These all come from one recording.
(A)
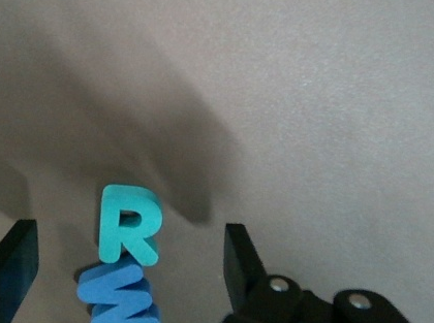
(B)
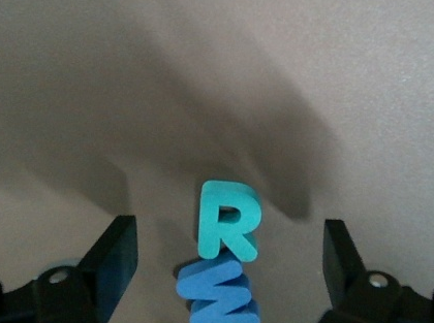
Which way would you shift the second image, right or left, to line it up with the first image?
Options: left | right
left

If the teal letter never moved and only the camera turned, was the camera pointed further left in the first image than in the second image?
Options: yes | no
no

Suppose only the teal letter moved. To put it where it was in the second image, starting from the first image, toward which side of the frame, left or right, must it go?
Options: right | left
right

